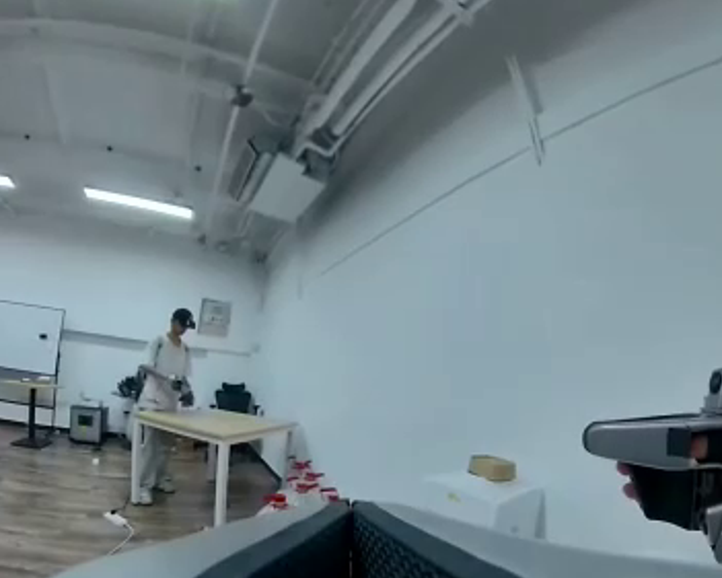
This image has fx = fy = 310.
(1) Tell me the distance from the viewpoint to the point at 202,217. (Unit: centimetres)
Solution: Its depth is about 418.9 centimetres.
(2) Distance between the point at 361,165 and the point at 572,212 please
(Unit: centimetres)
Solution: Somewhere around 197.8 centimetres.
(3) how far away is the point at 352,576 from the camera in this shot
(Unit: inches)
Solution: I'd estimate 3.3 inches.
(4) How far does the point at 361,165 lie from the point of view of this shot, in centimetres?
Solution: About 267.5 centimetres.
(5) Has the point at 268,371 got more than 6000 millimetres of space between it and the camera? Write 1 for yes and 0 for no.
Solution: 0
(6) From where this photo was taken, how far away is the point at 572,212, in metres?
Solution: 1.019 metres.
